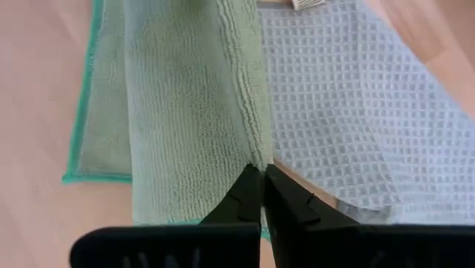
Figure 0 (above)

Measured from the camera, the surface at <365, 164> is 6.6 in away.
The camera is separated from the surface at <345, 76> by 7.4 in.
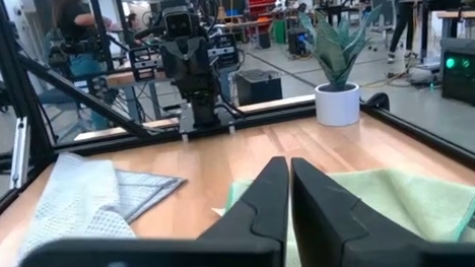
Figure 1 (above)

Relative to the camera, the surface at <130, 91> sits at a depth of 69.6 in.
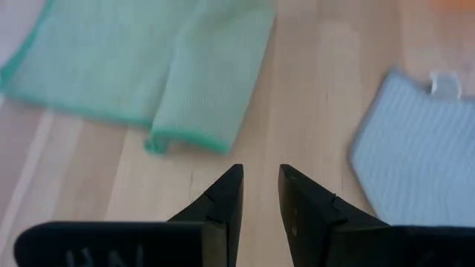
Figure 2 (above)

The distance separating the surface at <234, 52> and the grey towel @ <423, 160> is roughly 8.0 in.
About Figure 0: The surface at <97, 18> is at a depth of 6.8 in.
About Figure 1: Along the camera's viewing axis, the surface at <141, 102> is 79.7 in out.
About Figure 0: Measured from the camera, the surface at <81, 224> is 6.4 in away.
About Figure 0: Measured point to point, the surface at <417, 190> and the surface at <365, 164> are 2.0 in apart.
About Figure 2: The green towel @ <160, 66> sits 10.1 in from the camera.
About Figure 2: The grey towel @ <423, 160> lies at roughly 8.7 in from the camera.
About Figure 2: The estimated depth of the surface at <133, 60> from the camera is 10.2 in.
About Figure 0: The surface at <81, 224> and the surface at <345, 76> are 8.7 in apart.
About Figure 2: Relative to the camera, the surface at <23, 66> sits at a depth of 10.1 in.
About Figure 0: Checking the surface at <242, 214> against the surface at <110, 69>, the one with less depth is the surface at <242, 214>.
